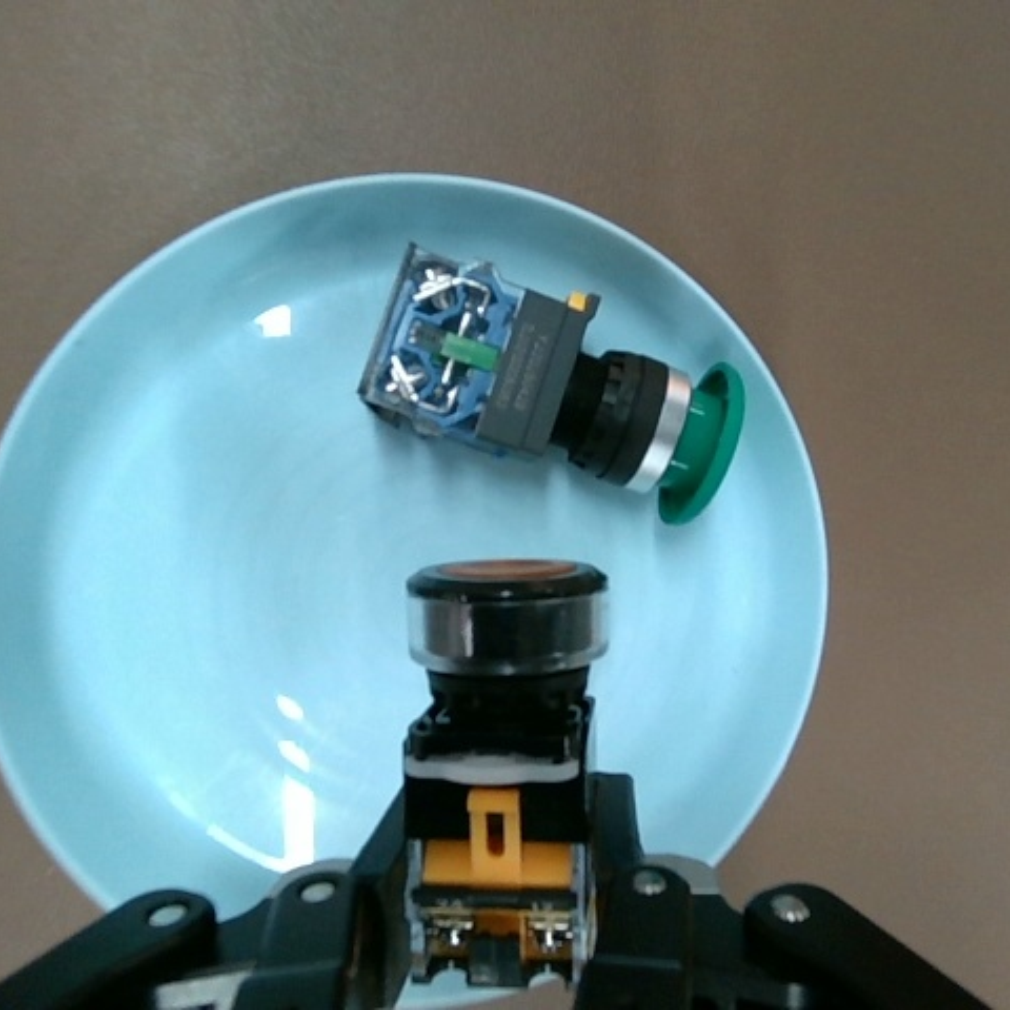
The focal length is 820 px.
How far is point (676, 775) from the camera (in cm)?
20.4
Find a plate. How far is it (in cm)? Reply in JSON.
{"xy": [139, 632], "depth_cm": 17.8}
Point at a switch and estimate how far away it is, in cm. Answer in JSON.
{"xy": [510, 611], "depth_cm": 12.7}
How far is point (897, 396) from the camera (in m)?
0.21
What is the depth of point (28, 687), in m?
0.17
